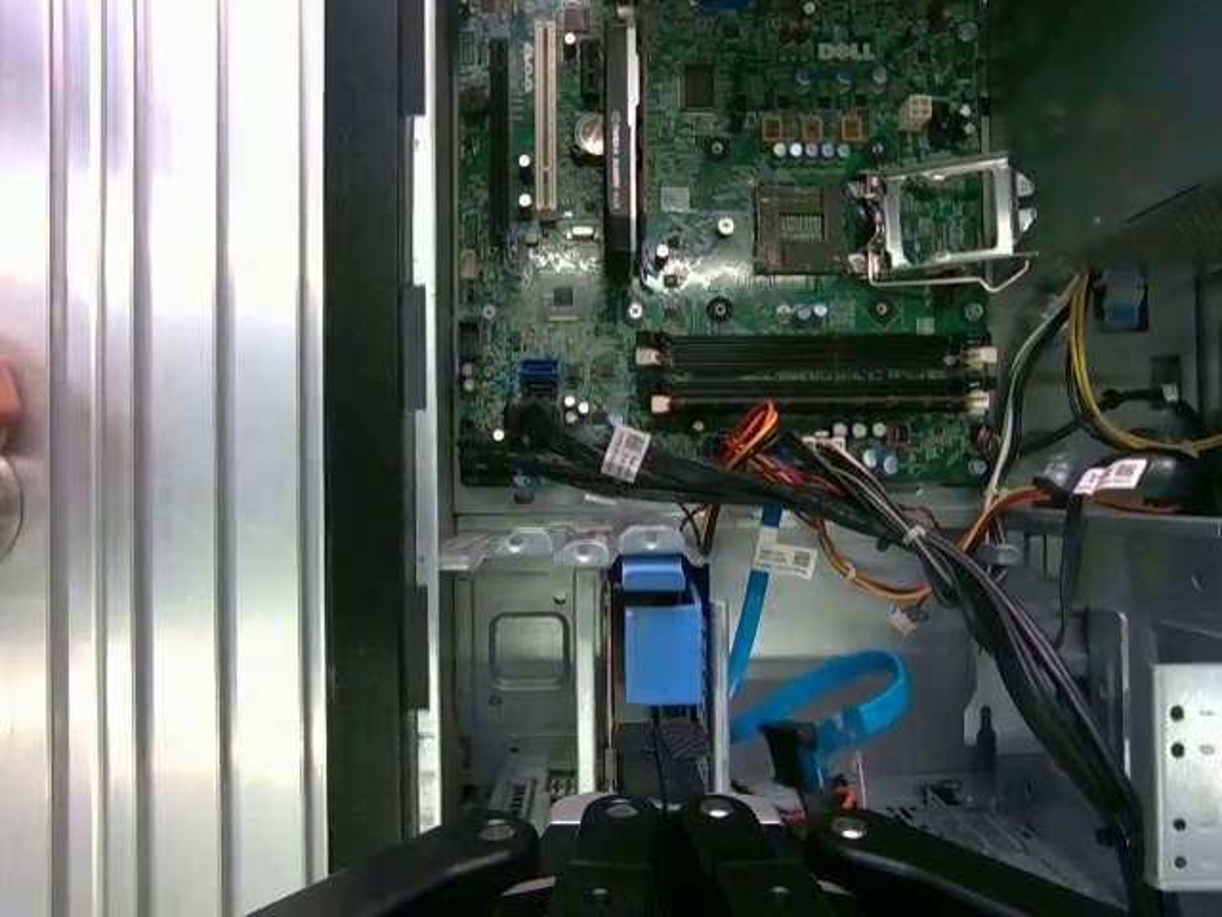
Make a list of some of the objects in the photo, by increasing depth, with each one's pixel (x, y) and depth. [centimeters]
blue plastic latch: [854, 725], 17.8 cm
blue plastic latch: [663, 610], 20.5 cm
black cable bundle: [1041, 686], 24.3 cm
blue flat cable: [757, 589], 30.7 cm
black RAM slot: [682, 396], 33.2 cm
yellow cable: [1079, 300], 33.3 cm
black RAM slot: [694, 354], 33.7 cm
black RAM slot: [499, 50], 34.2 cm
metal CPU socket bracket: [884, 262], 34.4 cm
green motherboard: [663, 226], 34.9 cm
ribbed aluminum panel: [163, 730], 35.8 cm

